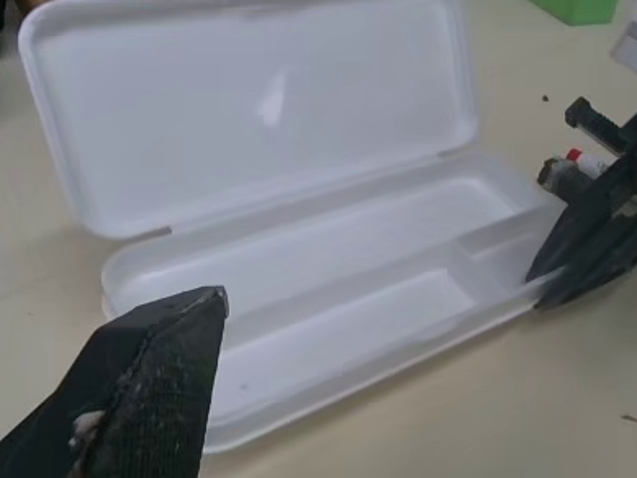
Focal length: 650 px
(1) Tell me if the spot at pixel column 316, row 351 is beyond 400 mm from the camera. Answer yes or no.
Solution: no
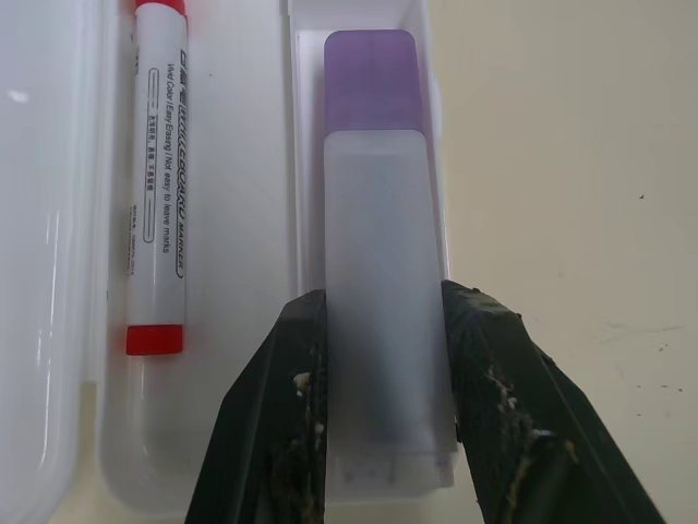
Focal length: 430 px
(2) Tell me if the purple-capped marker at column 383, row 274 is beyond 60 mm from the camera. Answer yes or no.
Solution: yes
